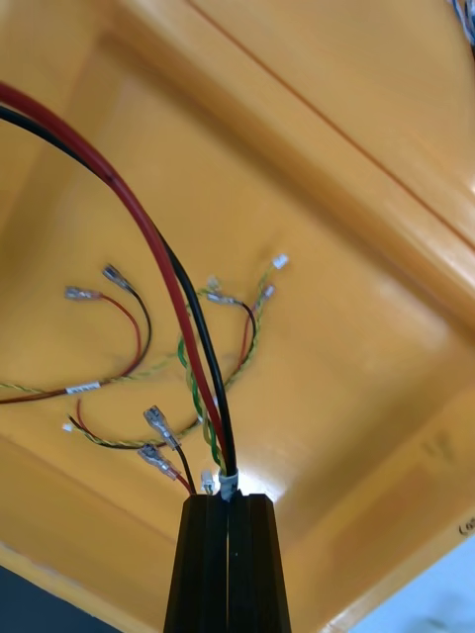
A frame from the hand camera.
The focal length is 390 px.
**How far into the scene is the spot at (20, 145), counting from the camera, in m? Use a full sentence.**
The spot at (20, 145) appears at a camera distance of 0.216 m.

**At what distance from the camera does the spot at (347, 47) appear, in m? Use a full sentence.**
From where the picture was taken, the spot at (347, 47) is about 0.199 m away.

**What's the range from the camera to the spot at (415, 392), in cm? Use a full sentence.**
In camera coordinates, the spot at (415, 392) has a depth of 25.9 cm.

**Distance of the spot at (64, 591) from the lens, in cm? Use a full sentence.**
From where the picture was taken, the spot at (64, 591) is about 24.2 cm away.

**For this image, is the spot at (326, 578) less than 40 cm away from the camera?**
yes

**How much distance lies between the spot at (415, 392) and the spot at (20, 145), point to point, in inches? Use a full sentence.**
The distance of the spot at (415, 392) from the spot at (20, 145) is about 11.2 in.

